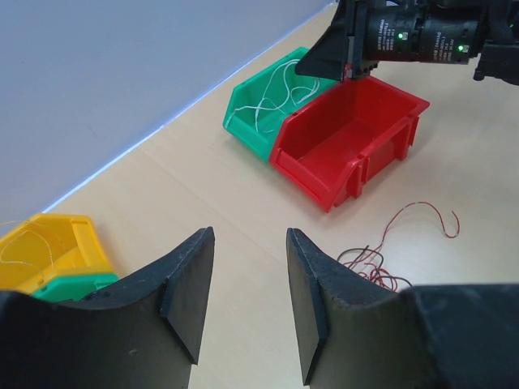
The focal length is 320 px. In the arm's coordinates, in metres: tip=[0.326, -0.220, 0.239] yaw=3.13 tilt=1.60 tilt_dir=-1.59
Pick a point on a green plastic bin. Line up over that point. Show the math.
Green plastic bin: at (247, 93)
Going straight down, the gripper lands at: (306, 357)
Error right in the image ≈ -0.047 m
Error up in the image ≈ 0.366 m
Image right, in the arm's axes = (cos(yaw), sin(yaw)) = (cos(3.13), sin(3.13)) = (-1.000, 0.012)
Image up, in the arm's axes = (-sin(yaw), cos(yaw)) = (-0.012, -1.000)
Move = error right × image right + error up × image up = -0.047 × (-1.000, 0.012) + 0.366 × (-0.012, -1.000) = (0.043, -0.367) m
New position = tip + move = (0.326, -0.220) + (0.043, -0.367) = (0.369, -0.587) m
Length of the move = √(0.043² + (-0.367)²) = 0.370 m
Lined up before moving (within 0.02 m)? 0.370 ≥ 0.02, so no
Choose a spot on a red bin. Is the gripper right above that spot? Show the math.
Red bin: at (336, 142)
Going straight down, the gripper lands at: (306, 357)
Error right in the image ≈ 0.075 m
Error up in the image ≈ 0.292 m
Image right, in the arm's axes = (cos(yaw), sin(yaw)) = (cos(3.13), sin(3.13)) = (-1.000, 0.012)
Image up, in the arm's axes = (-sin(yaw), cos(yaw)) = (-0.012, -1.000)
Move = error right × image right + error up × image up = 0.075 × (-1.000, 0.012) + 0.292 × (-0.012, -1.000) = (-0.079, -0.291) m
New position = tip + move = (0.326, -0.220) + (-0.079, -0.291) = (0.247, -0.511) m
Length of the move = √((-0.079)² + (-0.291)²) = 0.302 m
Lined up (within 0.02 m)? 0.302 ≥ 0.02, so no
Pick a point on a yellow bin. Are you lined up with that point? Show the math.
Yellow bin: at (49, 247)
Going straight down, the gripper lands at: (306, 357)
Error right in the image ≈ -0.336 m
Error up in the image ≈ 0.149 m
Image right, in the arm's axes = (cos(yaw), sin(yaw)) = (cos(3.13), sin(3.13)) = (-1.000, 0.012)
Image up, in the arm's axes = (-sin(yaw), cos(yaw)) = (-0.012, -1.000)
Move = error right × image right + error up × image up = -0.336 × (-1.000, 0.012) + 0.149 × (-0.012, -1.000) = (0.334, -0.153) m
New position = tip + move = (0.326, -0.220) + (0.334, -0.153) = (0.660, -0.373) m
Length of the move = √(0.334² + (-0.153)²) = 0.367 m
Lined up (within 0.02 m)? 0.367 ≥ 0.02, so no
